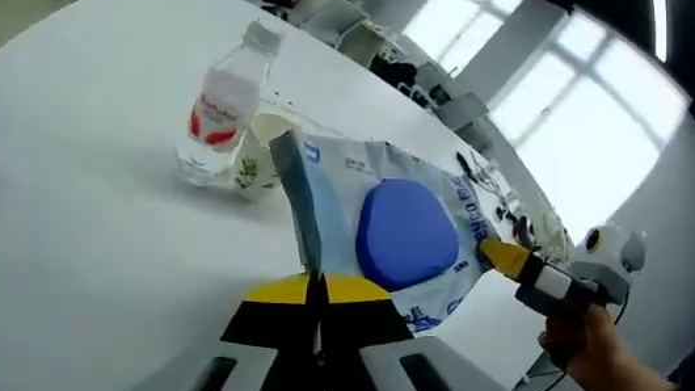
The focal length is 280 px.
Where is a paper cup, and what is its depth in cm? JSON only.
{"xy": [256, 176], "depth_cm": 28.0}
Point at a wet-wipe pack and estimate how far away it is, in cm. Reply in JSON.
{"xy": [399, 222], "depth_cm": 15.2}
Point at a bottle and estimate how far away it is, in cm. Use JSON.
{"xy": [226, 104], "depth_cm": 21.5}
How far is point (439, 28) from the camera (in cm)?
339.8
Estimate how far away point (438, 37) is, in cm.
339.2
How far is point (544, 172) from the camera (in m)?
1.755
